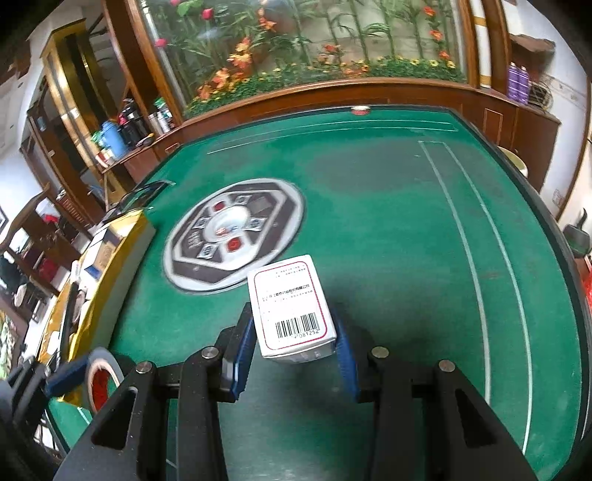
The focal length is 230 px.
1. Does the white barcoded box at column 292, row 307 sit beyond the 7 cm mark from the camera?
yes
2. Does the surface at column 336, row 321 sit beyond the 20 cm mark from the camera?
no
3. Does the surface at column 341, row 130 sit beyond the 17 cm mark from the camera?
yes
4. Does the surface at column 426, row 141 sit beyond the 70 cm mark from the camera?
no
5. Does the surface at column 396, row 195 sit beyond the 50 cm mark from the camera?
no
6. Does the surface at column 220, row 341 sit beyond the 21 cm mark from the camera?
no
